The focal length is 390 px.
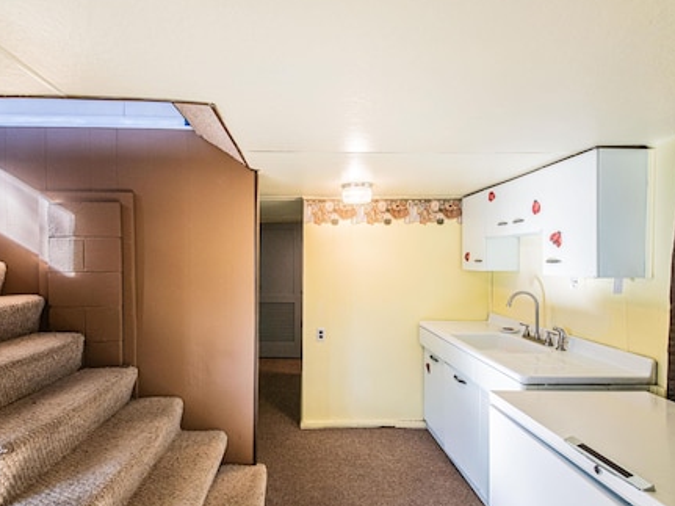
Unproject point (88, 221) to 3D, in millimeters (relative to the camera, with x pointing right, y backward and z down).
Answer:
(-1591, -2336, -198)

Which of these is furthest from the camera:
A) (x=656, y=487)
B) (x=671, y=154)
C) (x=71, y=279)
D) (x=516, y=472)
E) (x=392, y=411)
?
(x=392, y=411)

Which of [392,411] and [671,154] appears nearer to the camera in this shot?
[671,154]

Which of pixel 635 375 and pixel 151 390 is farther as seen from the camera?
pixel 151 390

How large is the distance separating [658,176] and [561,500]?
1496 mm

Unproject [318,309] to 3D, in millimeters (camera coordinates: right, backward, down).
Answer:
(-182, -3364, 495)

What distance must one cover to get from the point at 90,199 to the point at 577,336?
3.10 m

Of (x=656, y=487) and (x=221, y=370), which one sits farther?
(x=221, y=370)

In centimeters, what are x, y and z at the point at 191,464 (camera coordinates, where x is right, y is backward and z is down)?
(-78, -197, 112)

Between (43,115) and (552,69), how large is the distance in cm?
280

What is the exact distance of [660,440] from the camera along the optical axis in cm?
136

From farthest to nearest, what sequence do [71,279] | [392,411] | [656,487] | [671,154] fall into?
[392,411]
[71,279]
[671,154]
[656,487]

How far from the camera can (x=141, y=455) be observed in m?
1.71

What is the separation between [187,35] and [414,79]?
0.63 meters

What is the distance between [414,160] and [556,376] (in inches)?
50.7

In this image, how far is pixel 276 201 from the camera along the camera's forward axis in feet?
11.4

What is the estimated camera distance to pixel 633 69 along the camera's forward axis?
44.6 inches

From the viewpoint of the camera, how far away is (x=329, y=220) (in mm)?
3363

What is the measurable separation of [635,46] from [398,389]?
117 inches

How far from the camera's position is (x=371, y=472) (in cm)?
265

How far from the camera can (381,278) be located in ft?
11.2

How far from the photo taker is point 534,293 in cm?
283

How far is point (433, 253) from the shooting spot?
11.4ft
